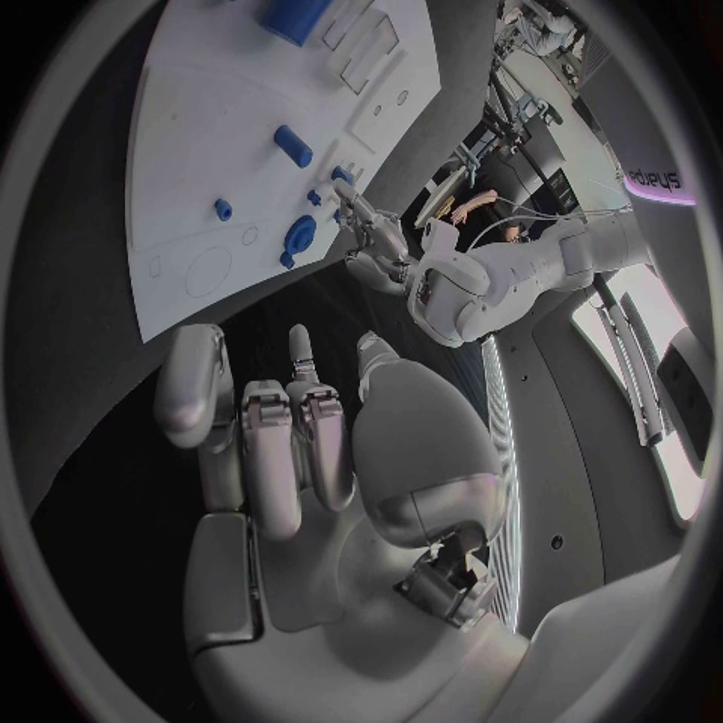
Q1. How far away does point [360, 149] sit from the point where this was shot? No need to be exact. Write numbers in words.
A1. Twenty-four centimetres

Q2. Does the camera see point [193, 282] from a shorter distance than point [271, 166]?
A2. No

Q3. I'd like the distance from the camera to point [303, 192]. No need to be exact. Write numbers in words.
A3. Twenty-three centimetres

